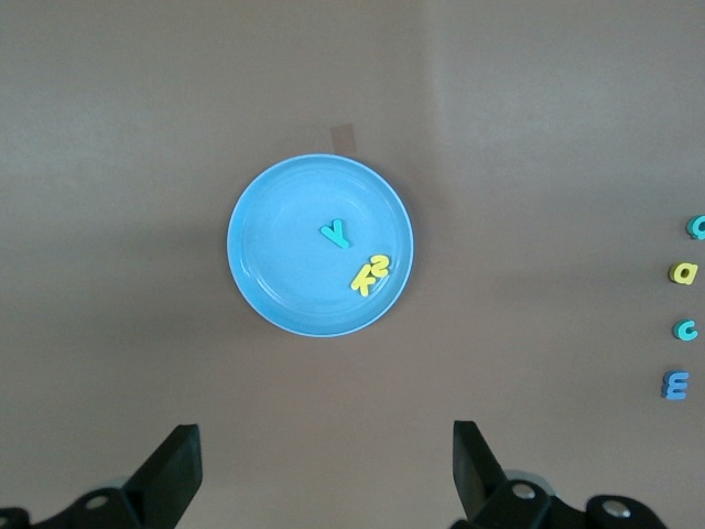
(1) With depth held fixed, what translation aligns the gripper with the blue plate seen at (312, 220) (m)? Use signs: + is right and up.
Solution: (-0.038, 0.088)
(2) Please report the distance between the lens and the blue plate. Measure in m.
Solution: 0.466
